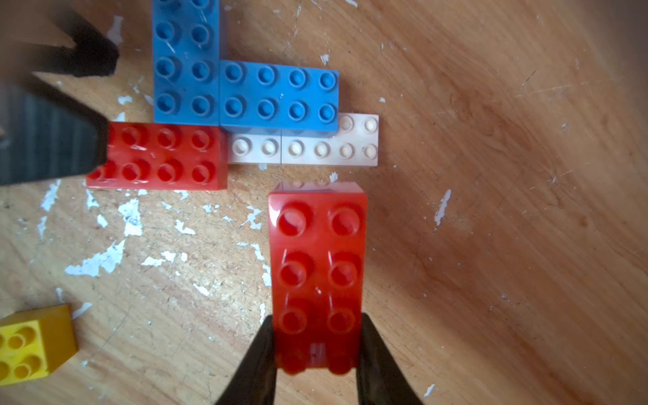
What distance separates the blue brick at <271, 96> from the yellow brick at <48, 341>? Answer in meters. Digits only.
0.188
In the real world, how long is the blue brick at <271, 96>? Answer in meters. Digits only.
0.066
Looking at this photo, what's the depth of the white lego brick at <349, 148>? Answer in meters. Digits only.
0.157
